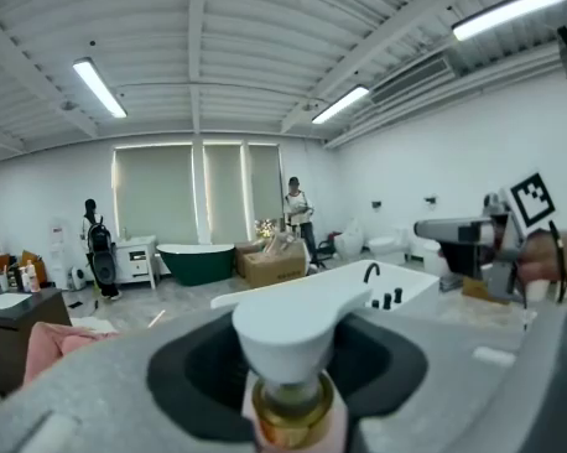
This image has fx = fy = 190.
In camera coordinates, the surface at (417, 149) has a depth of 260.9 centimeters.
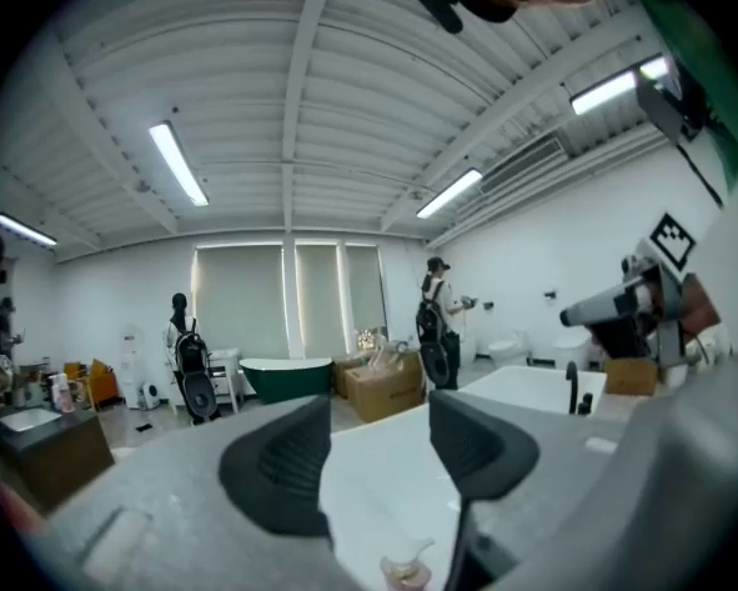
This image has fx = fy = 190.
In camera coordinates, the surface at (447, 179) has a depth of 235.8 centimeters.
